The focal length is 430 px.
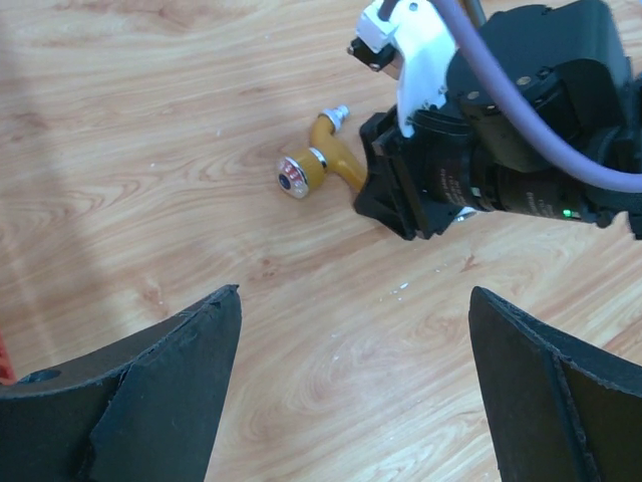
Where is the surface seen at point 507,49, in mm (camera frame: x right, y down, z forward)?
(81, -83, 181)

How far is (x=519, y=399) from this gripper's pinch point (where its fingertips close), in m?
0.064

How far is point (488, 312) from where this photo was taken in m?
0.124

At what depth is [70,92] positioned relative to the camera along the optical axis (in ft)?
1.275

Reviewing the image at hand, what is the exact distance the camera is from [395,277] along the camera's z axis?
393 mm

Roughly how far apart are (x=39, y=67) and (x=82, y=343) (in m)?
0.241

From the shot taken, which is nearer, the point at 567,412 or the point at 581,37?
the point at 567,412

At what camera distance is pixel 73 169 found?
36.7 cm

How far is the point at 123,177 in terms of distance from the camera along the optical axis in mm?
373

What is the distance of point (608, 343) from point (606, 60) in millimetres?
362

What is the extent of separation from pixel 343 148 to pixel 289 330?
0.167 metres

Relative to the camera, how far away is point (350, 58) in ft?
1.525

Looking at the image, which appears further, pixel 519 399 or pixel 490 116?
pixel 490 116

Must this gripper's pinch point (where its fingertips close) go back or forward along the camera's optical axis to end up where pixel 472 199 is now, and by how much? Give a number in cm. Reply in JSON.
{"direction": "forward", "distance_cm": 12.1}

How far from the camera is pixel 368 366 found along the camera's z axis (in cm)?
36.1

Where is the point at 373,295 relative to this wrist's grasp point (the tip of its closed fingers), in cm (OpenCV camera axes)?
(3.6, 3.0, 23.3)

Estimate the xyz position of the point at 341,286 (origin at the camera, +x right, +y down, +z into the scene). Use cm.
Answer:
(1.9, 4.0, 37.9)

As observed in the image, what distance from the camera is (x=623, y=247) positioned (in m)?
0.459

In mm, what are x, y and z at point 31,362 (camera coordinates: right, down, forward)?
(-201, 84, 317)

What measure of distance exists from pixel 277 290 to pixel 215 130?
15.9cm

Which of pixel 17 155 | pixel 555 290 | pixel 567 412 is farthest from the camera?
pixel 555 290

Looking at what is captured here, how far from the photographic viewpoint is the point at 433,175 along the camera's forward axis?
284 mm

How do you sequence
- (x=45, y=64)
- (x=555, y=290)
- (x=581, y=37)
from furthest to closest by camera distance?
1. (x=555, y=290)
2. (x=45, y=64)
3. (x=581, y=37)

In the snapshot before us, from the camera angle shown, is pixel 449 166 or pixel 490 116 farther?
pixel 449 166

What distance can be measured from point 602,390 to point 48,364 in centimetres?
35.1

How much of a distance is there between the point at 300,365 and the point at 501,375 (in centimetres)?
25.6

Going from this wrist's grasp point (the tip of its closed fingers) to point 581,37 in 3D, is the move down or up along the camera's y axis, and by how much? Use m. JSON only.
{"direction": "up", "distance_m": 0.098}
